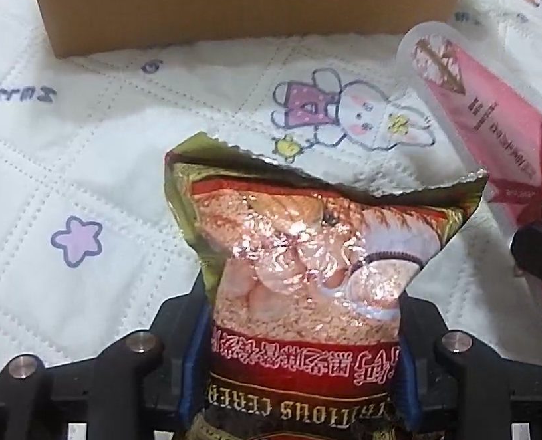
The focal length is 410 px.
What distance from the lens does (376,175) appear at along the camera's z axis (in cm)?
17.0

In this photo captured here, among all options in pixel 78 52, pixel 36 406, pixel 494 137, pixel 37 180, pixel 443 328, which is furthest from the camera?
pixel 78 52

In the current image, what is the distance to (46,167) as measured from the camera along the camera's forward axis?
0.511 ft

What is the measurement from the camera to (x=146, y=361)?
7.7 centimetres

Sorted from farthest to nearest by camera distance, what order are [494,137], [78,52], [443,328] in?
[78,52]
[494,137]
[443,328]

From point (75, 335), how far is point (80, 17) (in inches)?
5.43

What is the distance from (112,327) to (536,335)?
175mm

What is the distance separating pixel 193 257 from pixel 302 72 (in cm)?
10.5

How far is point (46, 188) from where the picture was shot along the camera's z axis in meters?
0.15

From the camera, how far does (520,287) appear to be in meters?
0.16

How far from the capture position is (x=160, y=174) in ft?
0.53

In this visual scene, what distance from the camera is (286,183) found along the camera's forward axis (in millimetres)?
89

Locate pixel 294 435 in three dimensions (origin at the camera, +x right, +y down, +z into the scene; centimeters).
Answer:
(0.4, 4.8, 8.1)

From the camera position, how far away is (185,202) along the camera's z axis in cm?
9.2

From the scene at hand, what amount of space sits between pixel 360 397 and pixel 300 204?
4.4 centimetres

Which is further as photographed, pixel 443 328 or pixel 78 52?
pixel 78 52

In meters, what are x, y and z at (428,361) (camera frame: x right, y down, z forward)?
(0.031, 0.030, 0.076)

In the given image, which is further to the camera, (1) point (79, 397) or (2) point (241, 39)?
(2) point (241, 39)

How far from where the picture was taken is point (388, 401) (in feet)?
0.27

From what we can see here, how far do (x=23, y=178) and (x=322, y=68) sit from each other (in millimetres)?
151

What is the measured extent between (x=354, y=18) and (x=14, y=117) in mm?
182

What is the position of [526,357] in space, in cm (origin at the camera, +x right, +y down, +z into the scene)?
(11.0, 6.6, 14.8)

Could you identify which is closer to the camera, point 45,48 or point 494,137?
point 494,137
